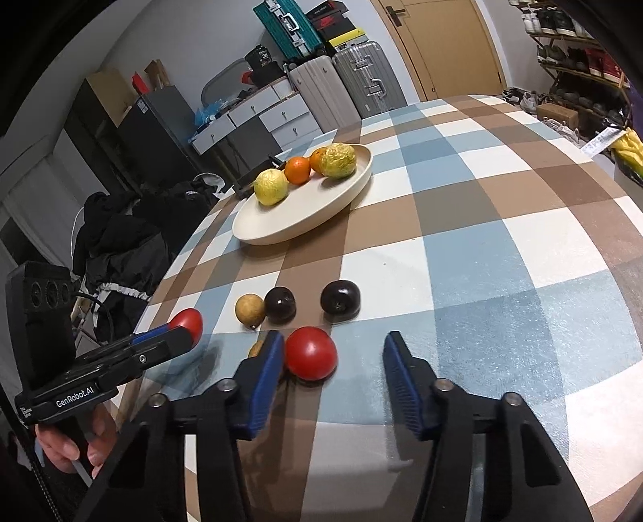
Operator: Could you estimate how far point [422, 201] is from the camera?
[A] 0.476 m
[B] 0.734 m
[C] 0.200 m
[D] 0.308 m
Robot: C
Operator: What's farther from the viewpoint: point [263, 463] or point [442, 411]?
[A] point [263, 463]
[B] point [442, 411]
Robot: A
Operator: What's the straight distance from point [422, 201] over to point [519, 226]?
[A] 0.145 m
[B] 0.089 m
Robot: B
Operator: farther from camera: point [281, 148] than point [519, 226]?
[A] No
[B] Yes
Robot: B
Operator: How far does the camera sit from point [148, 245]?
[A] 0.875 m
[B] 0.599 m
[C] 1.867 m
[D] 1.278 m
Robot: B
